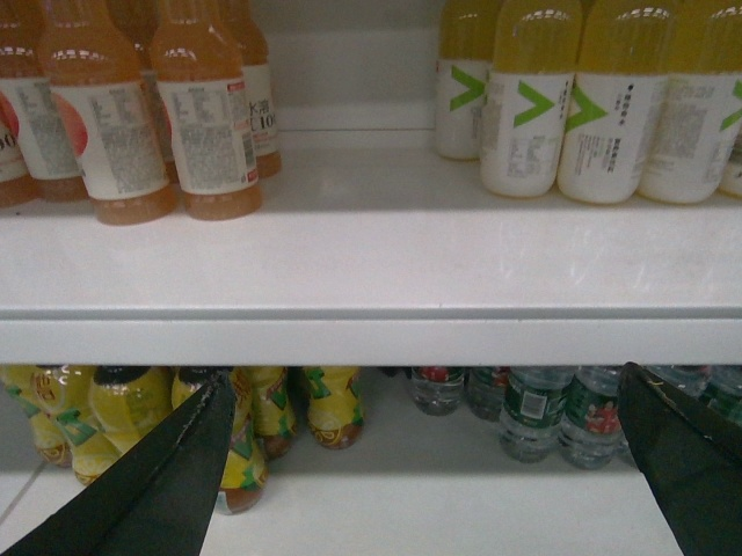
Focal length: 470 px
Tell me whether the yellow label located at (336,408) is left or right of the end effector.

left

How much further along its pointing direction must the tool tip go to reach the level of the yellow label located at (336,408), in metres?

0.295

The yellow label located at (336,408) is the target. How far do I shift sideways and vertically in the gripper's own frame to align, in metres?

left by 0.055 and down by 0.292

